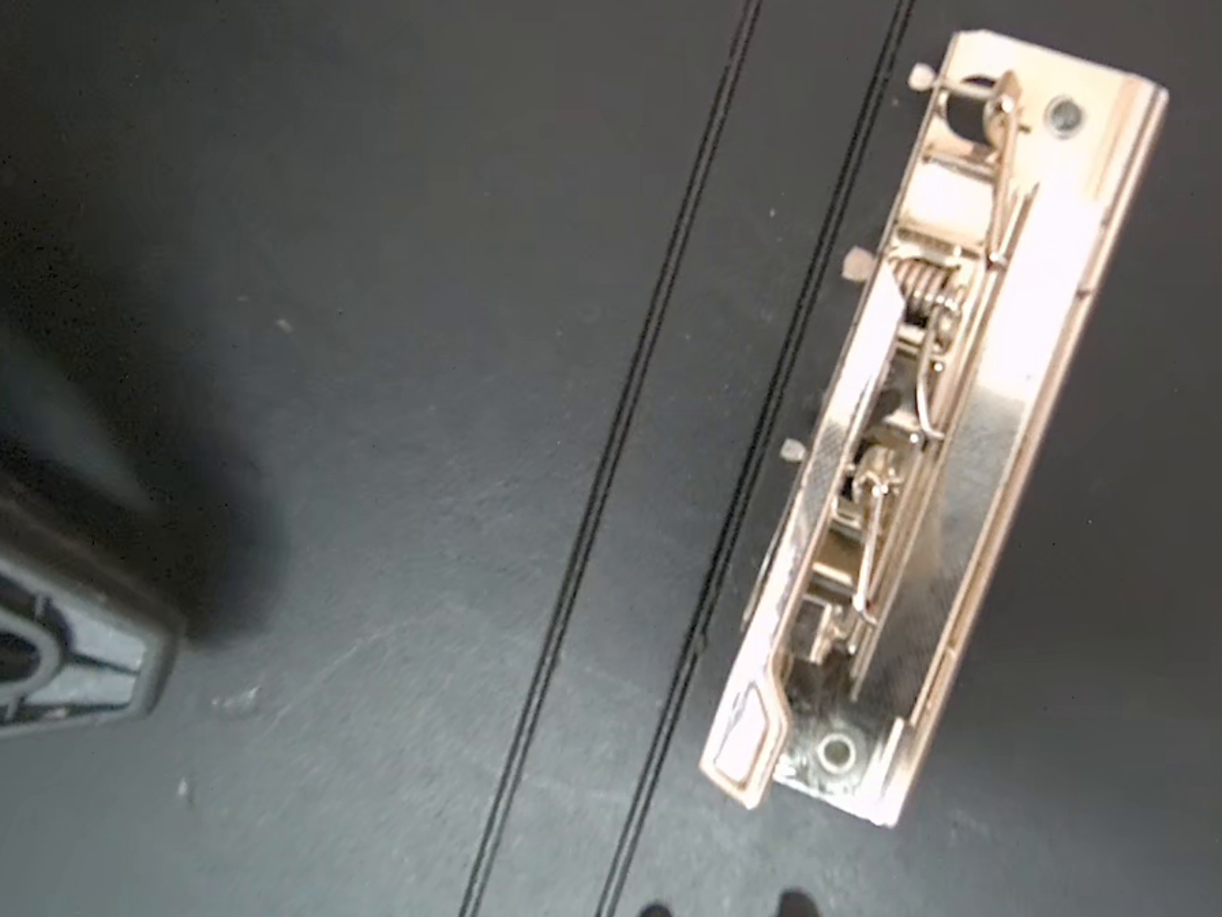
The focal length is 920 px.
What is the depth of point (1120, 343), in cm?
12.2
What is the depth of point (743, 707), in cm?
12.5
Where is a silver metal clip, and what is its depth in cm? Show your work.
Pixel: (1033, 149)
Opposite edges: (789, 785), (1053, 52)
Apparent size = √((1053 − 789)² + (785 − 52)²) = 779 px
Real size ≈ 9.9 cm
Distance = focal length × real size / apparent size = 920 × 9.9 / 779 = 11.7 cm
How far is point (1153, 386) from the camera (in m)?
0.122
